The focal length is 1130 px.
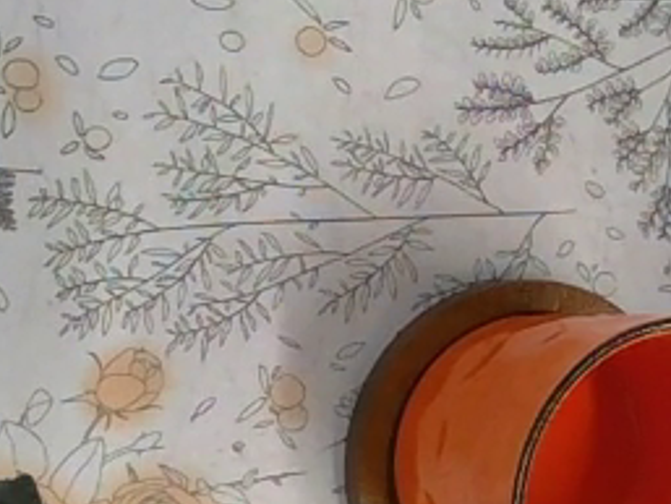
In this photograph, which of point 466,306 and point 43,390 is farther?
point 466,306

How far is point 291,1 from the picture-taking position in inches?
12.53

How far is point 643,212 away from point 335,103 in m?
0.105

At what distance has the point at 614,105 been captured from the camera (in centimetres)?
35.0

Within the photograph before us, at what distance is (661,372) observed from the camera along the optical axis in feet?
0.981

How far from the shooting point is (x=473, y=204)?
1.097ft

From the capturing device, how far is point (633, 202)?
0.351 meters

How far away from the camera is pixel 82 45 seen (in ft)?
0.987

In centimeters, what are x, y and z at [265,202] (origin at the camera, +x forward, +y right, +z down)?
(31.5, -1.9, -1.3)

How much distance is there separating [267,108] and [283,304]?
54mm

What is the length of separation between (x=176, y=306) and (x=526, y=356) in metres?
0.098

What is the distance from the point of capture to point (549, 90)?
342mm

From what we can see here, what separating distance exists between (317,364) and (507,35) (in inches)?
4.42

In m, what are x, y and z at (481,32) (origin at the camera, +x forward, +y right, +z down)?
(0.336, 0.043, -0.063)

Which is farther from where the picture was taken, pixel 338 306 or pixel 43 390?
pixel 338 306

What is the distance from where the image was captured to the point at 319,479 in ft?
1.047

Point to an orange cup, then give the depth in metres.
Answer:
(622,502), 0.327 metres
